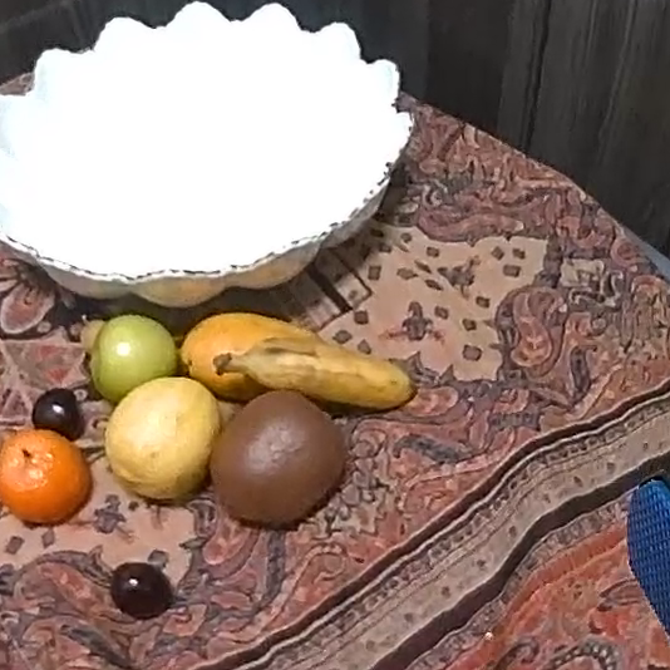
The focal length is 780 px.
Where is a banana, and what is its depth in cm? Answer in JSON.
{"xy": [299, 361], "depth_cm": 36.8}
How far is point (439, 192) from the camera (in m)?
0.507
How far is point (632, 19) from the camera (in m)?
0.454
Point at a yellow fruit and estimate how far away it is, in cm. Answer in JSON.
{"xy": [159, 436], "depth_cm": 34.0}
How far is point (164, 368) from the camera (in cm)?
39.4
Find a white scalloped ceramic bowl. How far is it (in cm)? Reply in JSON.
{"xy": [173, 163], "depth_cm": 54.3}
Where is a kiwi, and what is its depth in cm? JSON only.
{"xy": [279, 458], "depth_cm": 33.7}
